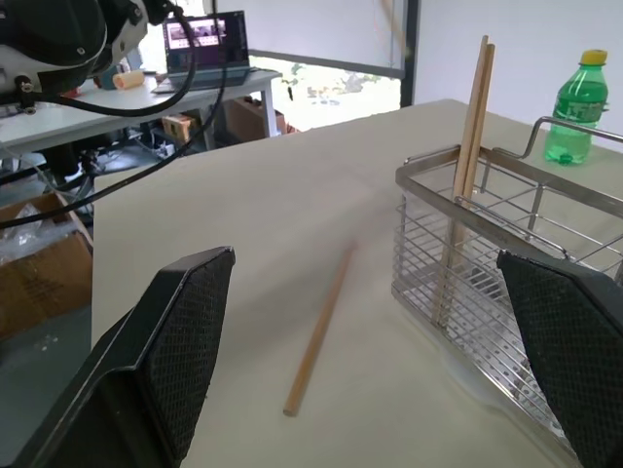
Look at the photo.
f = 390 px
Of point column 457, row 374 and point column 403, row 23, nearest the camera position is point column 457, row 374.
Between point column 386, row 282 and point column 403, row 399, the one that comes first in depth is point column 403, row 399.
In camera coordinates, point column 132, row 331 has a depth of six centimetres.
